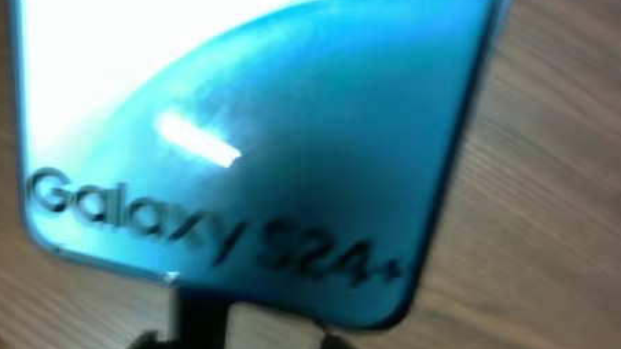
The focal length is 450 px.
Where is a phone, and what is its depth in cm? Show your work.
Location: (246, 79)
Edge pixels: (18, 138), (460, 138)
Size in the image = 460 - 18 = 442 px
Physical size ~ 7.4 cm
Depth = focal length * physical size / size in the image = 450 * 7.4 / 442 = 7.5 cm
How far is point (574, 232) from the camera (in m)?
0.244
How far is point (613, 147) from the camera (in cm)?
23.9
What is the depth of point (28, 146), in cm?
8.0
